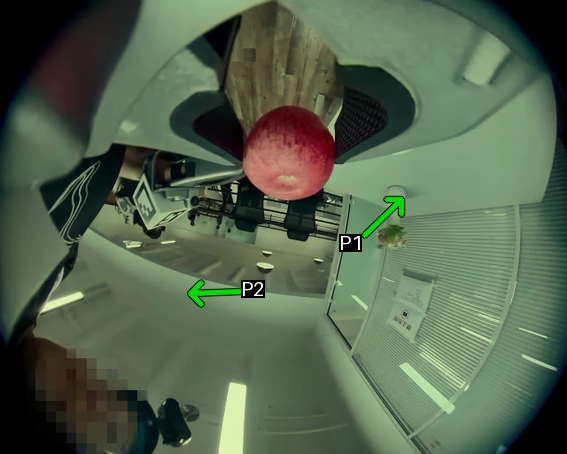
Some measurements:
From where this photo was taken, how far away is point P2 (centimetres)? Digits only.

207

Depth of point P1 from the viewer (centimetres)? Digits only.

54

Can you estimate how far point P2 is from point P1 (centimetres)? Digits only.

315

